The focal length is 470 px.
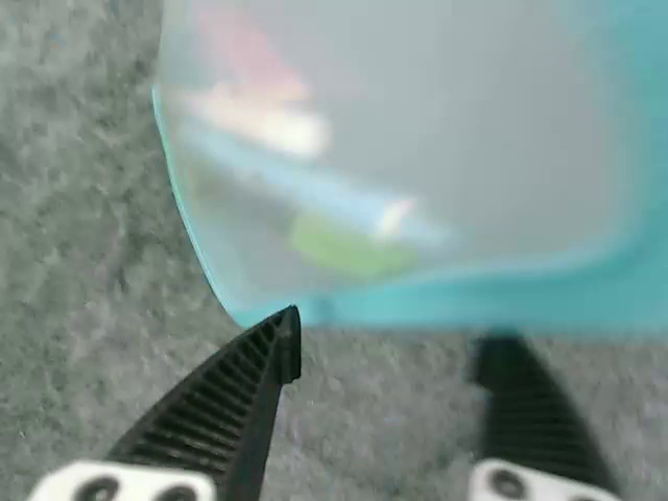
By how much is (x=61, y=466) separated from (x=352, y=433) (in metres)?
0.13

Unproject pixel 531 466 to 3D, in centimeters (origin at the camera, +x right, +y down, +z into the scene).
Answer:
(2.7, 3.1, 6.9)

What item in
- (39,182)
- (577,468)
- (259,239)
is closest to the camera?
(577,468)

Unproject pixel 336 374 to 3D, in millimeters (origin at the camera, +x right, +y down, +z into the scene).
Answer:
(-4, 62, 238)

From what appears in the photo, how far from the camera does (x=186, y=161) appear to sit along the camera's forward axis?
21.3 centimetres

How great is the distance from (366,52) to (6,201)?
0.18 metres

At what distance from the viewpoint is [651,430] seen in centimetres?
26.5

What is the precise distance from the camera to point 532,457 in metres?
0.07

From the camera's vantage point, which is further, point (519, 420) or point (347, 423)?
point (347, 423)

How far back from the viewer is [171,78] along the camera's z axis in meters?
0.24

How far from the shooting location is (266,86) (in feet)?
0.64

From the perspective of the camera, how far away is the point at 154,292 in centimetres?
22.7

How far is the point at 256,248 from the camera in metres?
0.19

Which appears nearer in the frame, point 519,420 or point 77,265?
point 519,420

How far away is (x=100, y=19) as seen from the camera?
0.788 ft

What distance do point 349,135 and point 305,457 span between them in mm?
155

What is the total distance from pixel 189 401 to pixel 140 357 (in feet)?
0.52

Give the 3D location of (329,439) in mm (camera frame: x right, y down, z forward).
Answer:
(-8, 94, 234)

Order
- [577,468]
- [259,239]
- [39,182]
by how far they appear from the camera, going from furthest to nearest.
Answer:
[39,182]
[259,239]
[577,468]

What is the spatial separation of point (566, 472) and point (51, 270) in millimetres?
228

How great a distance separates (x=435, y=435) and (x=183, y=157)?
7.32 inches

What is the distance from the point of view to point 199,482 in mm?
66
